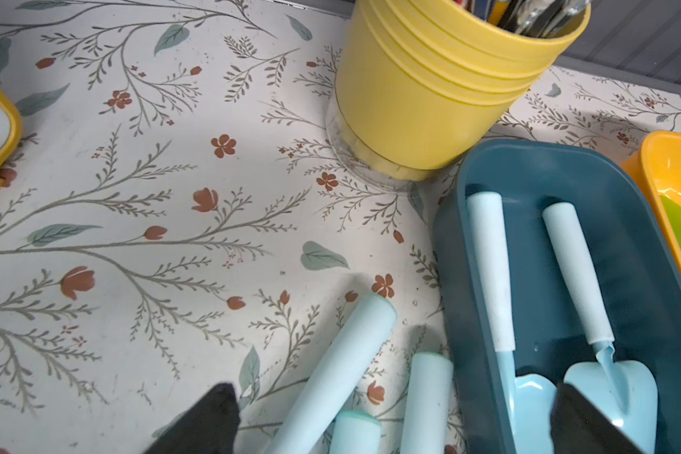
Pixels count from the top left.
**Where, left or right, would the dark teal plastic box seen at (537, 173) be in a top-bottom flipped copy of the picture?**
right

**If only the right half of the picture were blacked out, would the dark teal plastic box seen at (537, 173) be mostly blacked out too?**
yes

